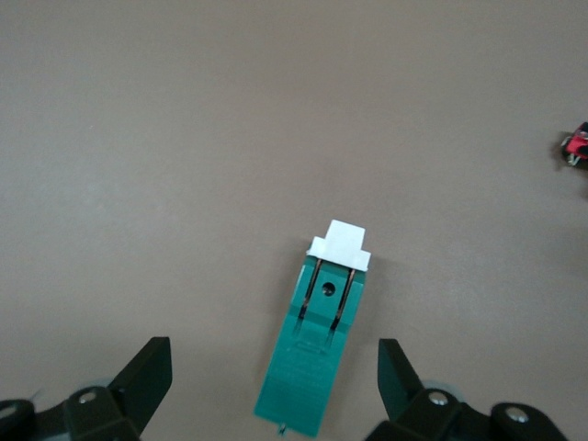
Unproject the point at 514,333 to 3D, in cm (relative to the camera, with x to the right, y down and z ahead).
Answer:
(15.8, 7.9, 25.7)

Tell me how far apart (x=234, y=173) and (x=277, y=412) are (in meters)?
0.18

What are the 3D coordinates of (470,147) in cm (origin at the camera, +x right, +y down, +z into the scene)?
(14.3, -6.4, 29.2)

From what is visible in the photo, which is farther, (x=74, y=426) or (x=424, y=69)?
(x=424, y=69)

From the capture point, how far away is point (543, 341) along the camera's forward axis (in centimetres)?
25.5

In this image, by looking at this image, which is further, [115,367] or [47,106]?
[47,106]

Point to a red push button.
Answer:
(576,148)

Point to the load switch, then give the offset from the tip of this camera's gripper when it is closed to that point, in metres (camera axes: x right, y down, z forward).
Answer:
[321,344], offset (0.026, 0.015, 0.065)

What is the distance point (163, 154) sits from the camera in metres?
0.30

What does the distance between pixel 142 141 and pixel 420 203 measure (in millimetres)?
237

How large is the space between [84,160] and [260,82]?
0.17 metres

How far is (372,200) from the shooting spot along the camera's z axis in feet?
0.93

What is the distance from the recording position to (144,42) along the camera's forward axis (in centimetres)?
32.7

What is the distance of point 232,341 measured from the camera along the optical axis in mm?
263

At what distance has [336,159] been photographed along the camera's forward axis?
0.962 ft

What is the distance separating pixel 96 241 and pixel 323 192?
186 millimetres

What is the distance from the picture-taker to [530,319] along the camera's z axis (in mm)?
259

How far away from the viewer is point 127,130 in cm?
30.6

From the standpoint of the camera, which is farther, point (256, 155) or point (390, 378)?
point (256, 155)
